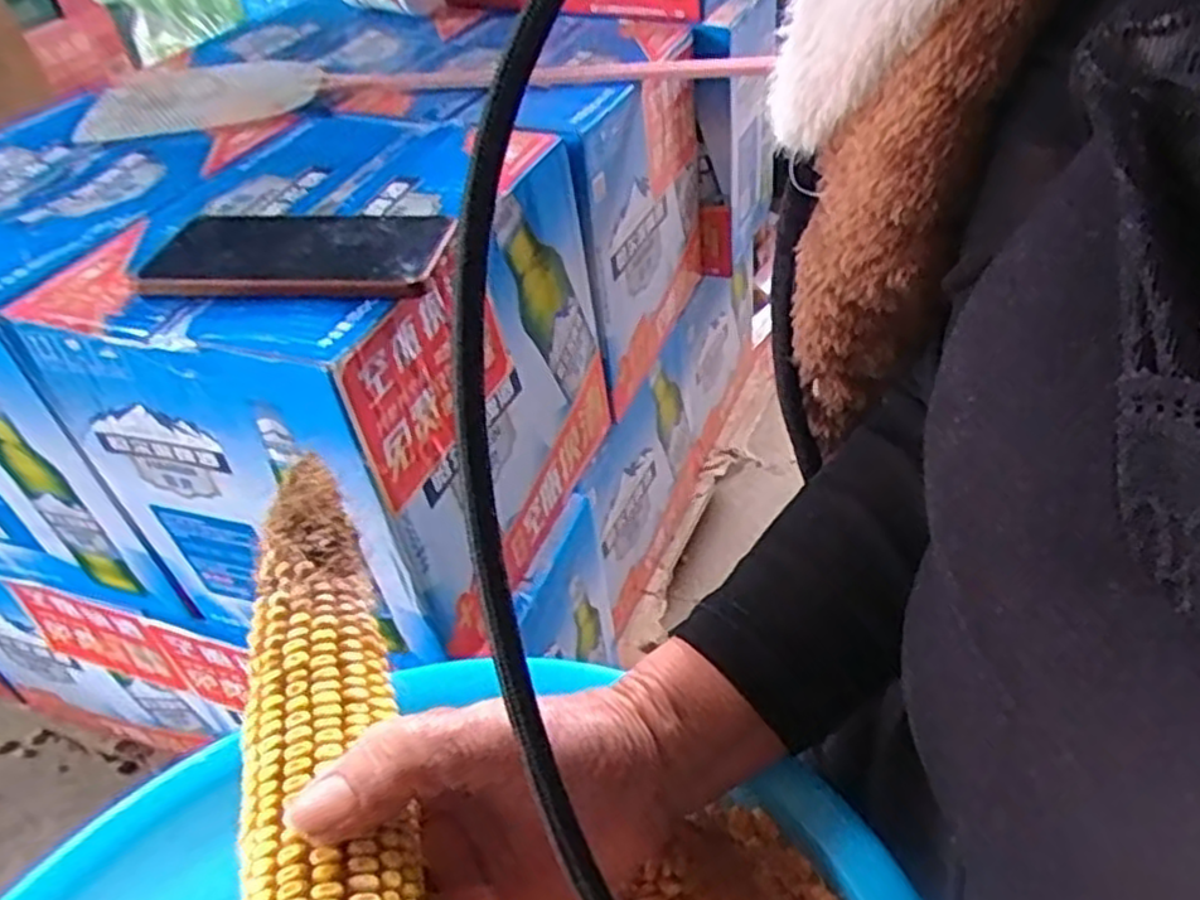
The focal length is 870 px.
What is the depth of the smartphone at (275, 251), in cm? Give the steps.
Edges: (149, 257), (444, 255)
Real span parallel to the image plane ≈ 16.8 cm
Span in the image = √((444 - 149)² + (257 - 255)²) = 295 px
Depth = focal length · real span / span in the image = 870 · 16.8 / 295 = 49.5 cm
